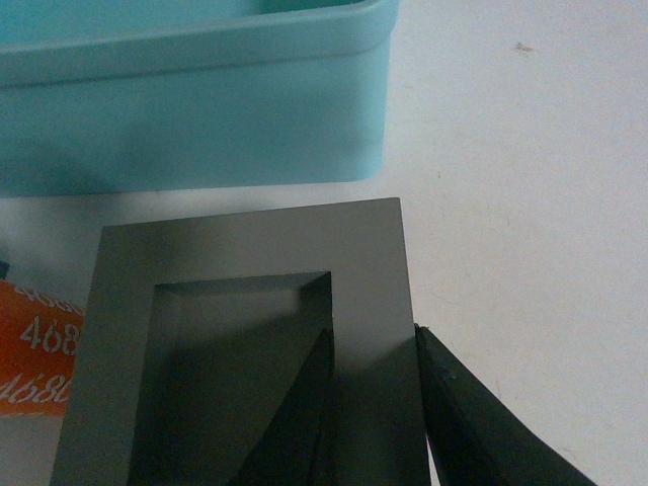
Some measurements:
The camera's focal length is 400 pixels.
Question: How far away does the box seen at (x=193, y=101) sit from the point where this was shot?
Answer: Approx. 14.6 cm.

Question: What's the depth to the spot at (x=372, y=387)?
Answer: Approx. 9.0 cm.

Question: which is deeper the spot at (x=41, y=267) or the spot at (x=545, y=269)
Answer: The spot at (x=41, y=267).

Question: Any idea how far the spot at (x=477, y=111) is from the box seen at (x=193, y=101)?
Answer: Approx. 15.0 cm.

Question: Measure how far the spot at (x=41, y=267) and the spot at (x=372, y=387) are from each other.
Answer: Approx. 21.7 cm.

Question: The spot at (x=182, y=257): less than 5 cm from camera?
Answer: Nope.

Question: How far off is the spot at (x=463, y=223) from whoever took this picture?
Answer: Approx. 19.6 cm.

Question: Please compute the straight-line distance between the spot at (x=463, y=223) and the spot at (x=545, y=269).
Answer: Approx. 4.2 cm.

